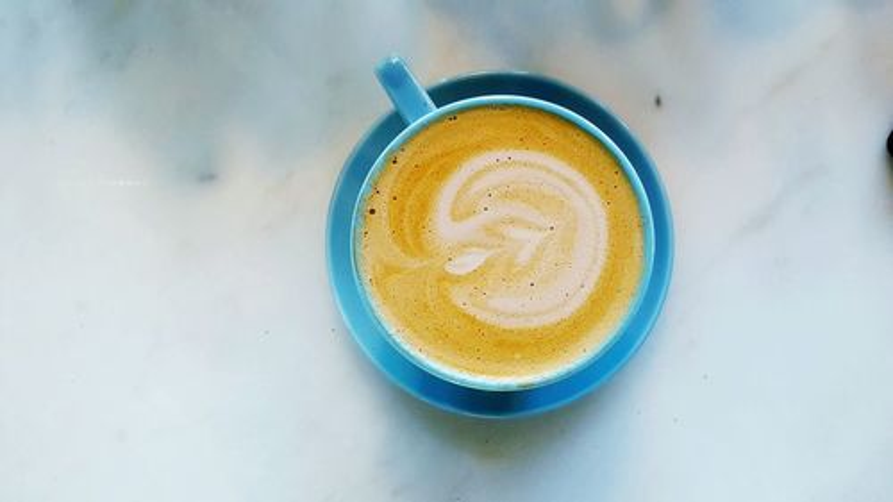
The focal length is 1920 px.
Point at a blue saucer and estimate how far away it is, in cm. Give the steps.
Pixel: (468, 395)
Opposite edges: (386, 374), (622, 124)
Apparent size = √((622 - 386)² + (374 - 124)²) = 344 px
Physical size ≈ 12.9 cm
Depth = focal length · physical size / apparent size = 1920 · 12.9 / 344 = 72.0 cm
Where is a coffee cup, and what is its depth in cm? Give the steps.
Pixel: (497, 240)
Opposite edges: (379, 65), (597, 361)
Apparent size = √((597 - 379)² + (361 - 65)²) = 368 px
Physical size ≈ 13.3 cm
Depth = focal length · physical size / apparent size = 1920 · 13.3 / 368 = 69.4 cm
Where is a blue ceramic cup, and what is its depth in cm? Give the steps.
Pixel: (418, 122)
Opposite edges: (397, 58), (561, 379)
Apparent size = √((561 - 397)² + (379 - 58)²) = 360 px
Physical size ≈ 13.0 cm
Depth = focal length · physical size / apparent size = 1920 · 13.0 / 360 = 69.3 cm
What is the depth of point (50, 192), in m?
0.75
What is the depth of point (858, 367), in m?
0.74
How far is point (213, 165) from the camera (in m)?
0.74
